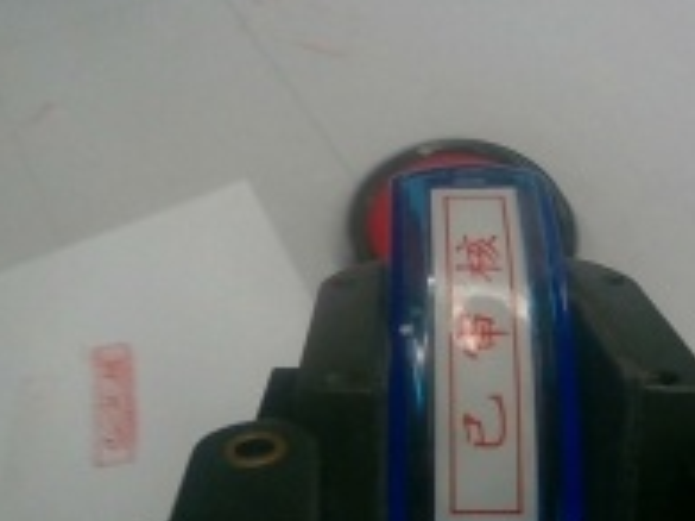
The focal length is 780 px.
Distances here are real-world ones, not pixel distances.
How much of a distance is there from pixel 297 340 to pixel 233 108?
9.6 centimetres

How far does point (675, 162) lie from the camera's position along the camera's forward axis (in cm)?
26.1

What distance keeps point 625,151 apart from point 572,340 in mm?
199

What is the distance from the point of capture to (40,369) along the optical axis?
0.730ft

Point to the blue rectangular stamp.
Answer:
(482,390)

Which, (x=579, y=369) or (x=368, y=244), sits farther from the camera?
(x=368, y=244)

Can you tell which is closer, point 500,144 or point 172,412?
point 172,412

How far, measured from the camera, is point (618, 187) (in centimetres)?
25.5

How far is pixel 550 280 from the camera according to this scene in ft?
0.281

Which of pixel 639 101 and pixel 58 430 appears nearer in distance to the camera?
pixel 58 430

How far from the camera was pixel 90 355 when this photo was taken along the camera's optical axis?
224mm

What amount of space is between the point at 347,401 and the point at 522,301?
2.3 cm

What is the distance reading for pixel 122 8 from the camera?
30.8 centimetres

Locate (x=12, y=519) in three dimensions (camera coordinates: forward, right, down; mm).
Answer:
(199, -84, 65)

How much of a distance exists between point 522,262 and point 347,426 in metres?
0.027

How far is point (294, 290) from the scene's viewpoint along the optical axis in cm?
23.5

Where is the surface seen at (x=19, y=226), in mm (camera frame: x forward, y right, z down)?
(250, -102, -10)

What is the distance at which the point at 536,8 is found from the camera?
307 mm
